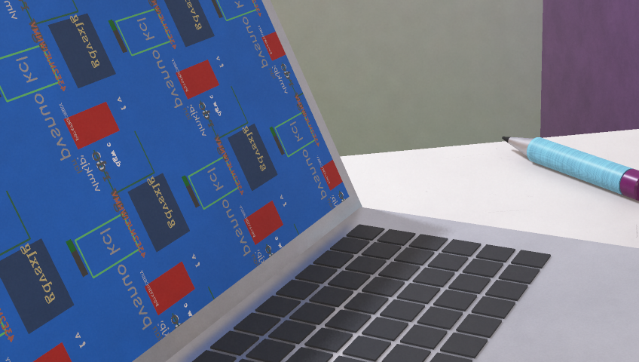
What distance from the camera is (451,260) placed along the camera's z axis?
0.520 m

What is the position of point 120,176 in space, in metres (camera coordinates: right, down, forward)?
(-0.089, -0.002, 0.450)

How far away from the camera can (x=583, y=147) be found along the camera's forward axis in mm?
710

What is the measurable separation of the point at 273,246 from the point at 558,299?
14.7 cm

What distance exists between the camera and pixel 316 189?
0.567 m

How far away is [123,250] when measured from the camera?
440 mm

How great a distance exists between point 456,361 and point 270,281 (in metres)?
0.121

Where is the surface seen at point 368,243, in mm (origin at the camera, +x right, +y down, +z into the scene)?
(27, 34, 548)

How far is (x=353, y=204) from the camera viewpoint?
23.37 inches

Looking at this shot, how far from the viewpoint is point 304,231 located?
0.548 metres

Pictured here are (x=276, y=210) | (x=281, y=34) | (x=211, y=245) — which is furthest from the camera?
(x=281, y=34)

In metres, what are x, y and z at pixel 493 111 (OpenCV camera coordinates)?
(0.513, -0.206, 2.970)

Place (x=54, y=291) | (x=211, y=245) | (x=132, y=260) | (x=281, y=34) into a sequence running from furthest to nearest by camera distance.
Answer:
(x=281, y=34)
(x=211, y=245)
(x=132, y=260)
(x=54, y=291)

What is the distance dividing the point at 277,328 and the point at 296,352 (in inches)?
0.96

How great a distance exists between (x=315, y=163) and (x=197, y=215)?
0.109 metres

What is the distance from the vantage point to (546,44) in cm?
223.3

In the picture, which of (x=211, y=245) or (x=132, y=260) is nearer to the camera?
(x=132, y=260)

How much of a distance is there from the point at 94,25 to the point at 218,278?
0.434 feet

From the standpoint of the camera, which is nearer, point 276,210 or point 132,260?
point 132,260

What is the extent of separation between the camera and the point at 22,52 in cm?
42.5

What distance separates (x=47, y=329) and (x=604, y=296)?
0.254m

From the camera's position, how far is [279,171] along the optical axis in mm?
544
